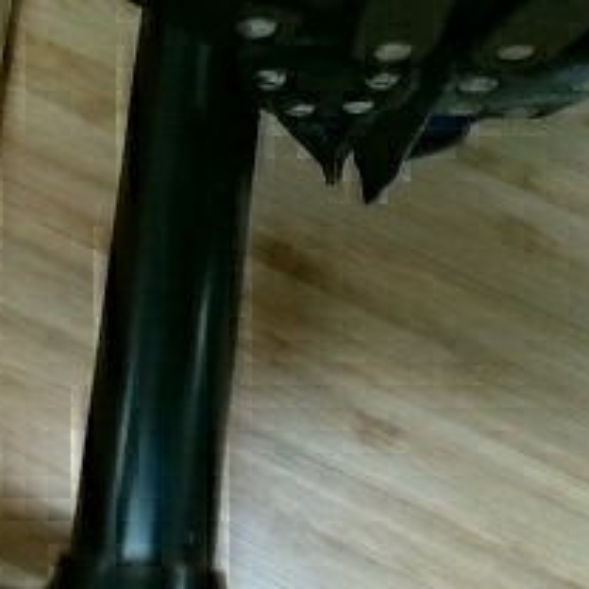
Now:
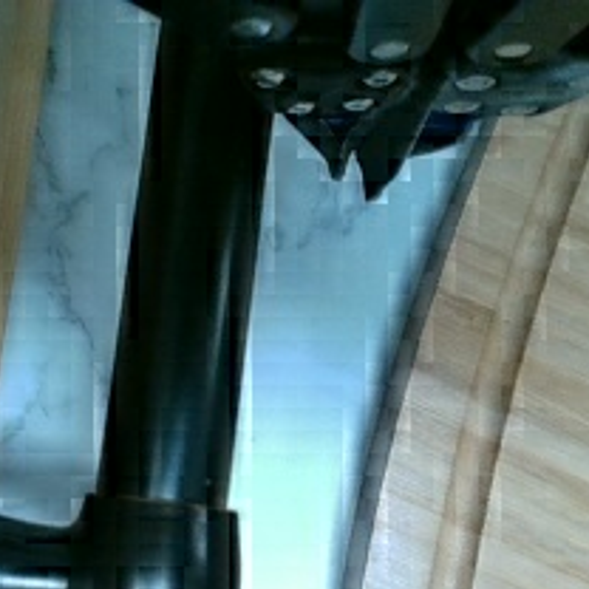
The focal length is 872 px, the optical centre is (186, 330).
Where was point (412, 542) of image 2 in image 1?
out of view
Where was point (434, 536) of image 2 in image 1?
out of view
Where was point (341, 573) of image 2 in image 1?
out of view
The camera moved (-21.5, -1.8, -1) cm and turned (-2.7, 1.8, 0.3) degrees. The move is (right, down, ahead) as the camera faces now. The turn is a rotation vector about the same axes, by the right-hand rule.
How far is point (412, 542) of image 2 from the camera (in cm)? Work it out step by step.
In image 1: out of view, so can't triangulate
Depth by eye ≈ 21.2 cm
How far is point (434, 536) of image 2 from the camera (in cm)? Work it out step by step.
In image 1: out of view, so can't triangulate
Depth by eye ≈ 21.2 cm
